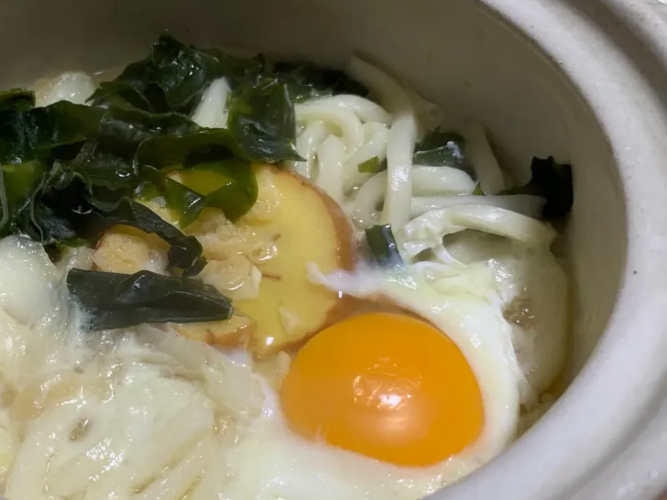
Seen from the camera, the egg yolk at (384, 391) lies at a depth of 8.8 inches.
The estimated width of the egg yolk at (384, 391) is 1.5 inches.
